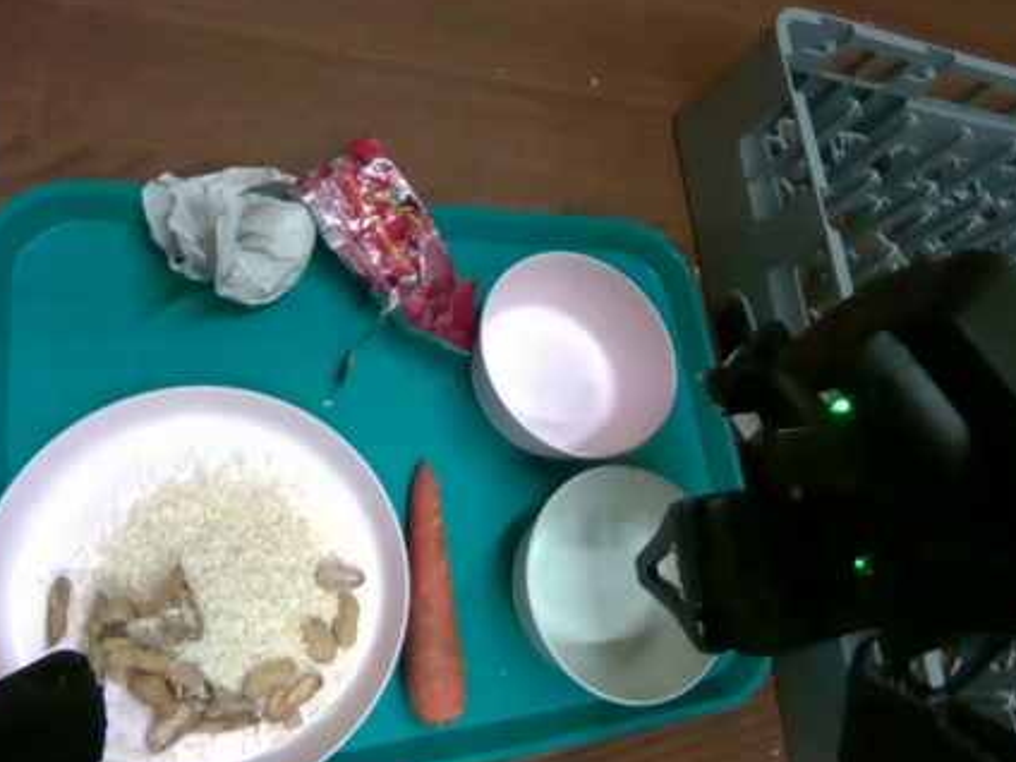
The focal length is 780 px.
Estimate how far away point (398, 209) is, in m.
0.434
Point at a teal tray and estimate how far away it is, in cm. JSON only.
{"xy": [101, 331], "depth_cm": 38.2}
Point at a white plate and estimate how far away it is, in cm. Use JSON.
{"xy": [171, 427], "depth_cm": 36.8}
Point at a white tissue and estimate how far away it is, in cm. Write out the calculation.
Location: (236, 236)
Opposite edges: (154, 236), (315, 236)
Apparent size = 315 - 154 = 161 px
True size ≈ 7.8 cm
Depth = focal length × true size / apparent size = 780 × 7.8 / 161 = 37.8 cm
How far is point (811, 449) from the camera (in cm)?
32.2
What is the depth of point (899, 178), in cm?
59.9
